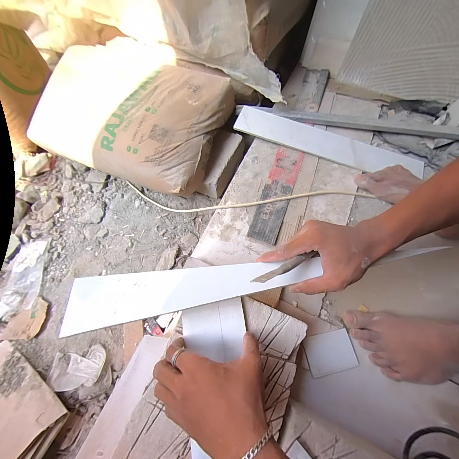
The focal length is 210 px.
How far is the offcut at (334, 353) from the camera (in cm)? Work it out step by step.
Edge pixels: (306, 359), (353, 345)
True size ≈ 9.0 cm
Size in pixels = √((353 − 306)² + (359 − 345)²) = 49 px
Depth = focal length × true size / size in pixels = 210 × 9.0 / 49 = 38.6 cm
